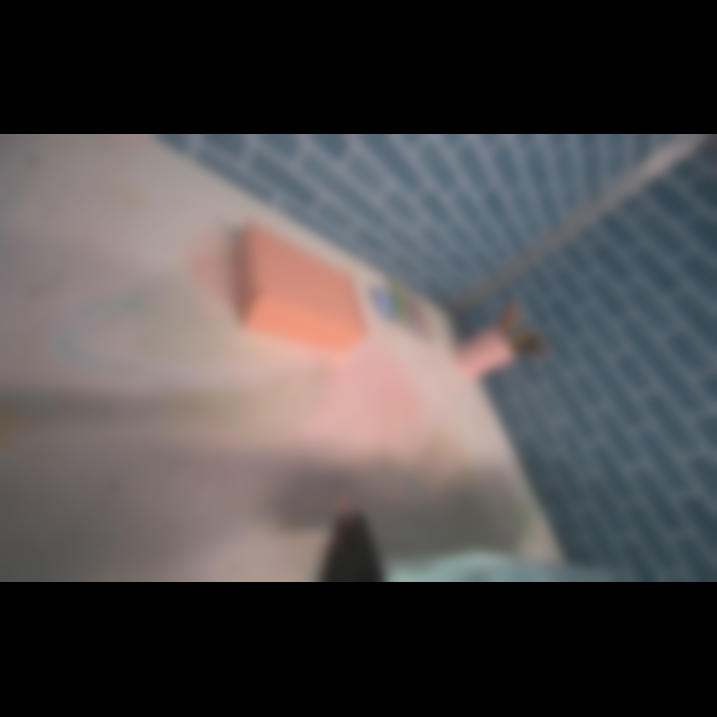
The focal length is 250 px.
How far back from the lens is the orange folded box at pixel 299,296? 27.7 cm
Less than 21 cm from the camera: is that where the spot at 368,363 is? No
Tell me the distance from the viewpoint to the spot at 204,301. 24.7 cm
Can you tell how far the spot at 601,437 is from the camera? 59.5 cm
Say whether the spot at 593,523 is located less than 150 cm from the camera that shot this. Yes
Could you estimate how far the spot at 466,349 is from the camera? 65.9 cm
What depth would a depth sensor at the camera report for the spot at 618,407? 57.9 cm
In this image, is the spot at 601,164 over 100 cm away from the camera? No
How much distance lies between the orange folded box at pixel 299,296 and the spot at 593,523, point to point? 81.5 cm
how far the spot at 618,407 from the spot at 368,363 62.8 cm
